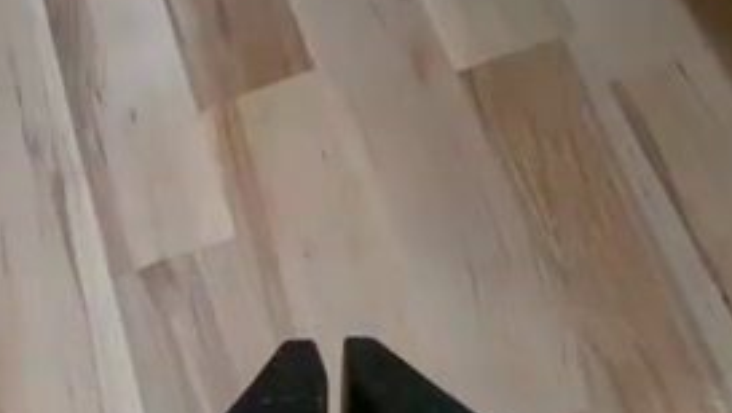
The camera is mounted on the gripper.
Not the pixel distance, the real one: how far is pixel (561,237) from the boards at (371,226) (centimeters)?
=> The distance is about 5.9 cm.
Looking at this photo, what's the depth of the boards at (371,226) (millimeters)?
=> I'd estimate 283 mm.
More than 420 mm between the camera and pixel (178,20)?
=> Nope.
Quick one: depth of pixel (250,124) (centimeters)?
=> Its depth is about 29.9 cm.
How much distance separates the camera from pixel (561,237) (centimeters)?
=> Roughly 28.0 cm from the viewpoint.
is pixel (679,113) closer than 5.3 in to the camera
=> Nope.
